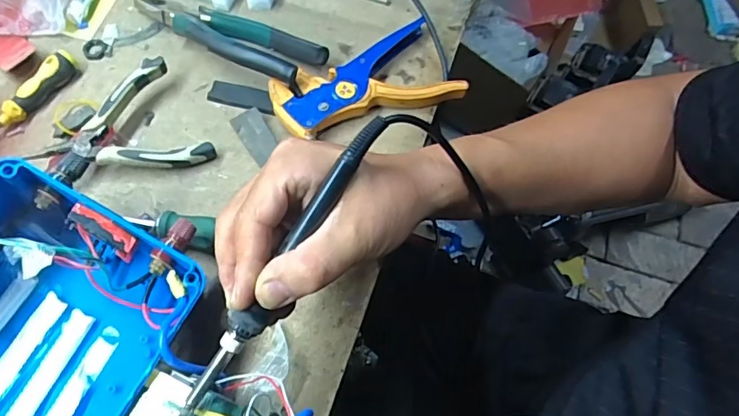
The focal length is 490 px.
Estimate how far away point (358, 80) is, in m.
0.427
